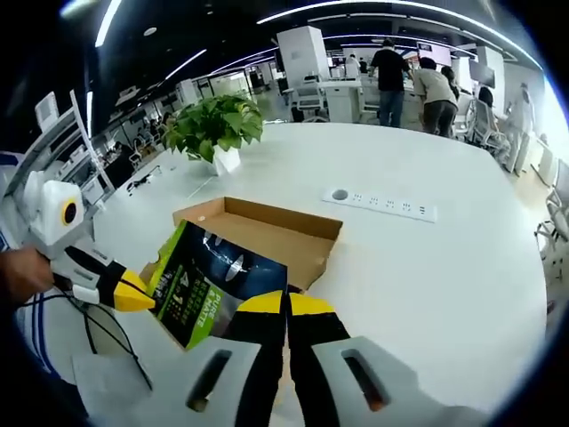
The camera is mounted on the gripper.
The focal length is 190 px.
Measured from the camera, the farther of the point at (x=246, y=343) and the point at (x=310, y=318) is the point at (x=310, y=318).
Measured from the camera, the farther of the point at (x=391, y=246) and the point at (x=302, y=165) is the point at (x=302, y=165).
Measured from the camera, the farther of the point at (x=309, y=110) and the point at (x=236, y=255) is the point at (x=309, y=110).
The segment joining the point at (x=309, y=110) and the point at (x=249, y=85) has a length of 347.0 centimeters.
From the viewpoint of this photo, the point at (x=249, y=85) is 508.5 centimeters away.
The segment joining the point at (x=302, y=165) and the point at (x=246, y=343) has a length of 58.9 centimeters.
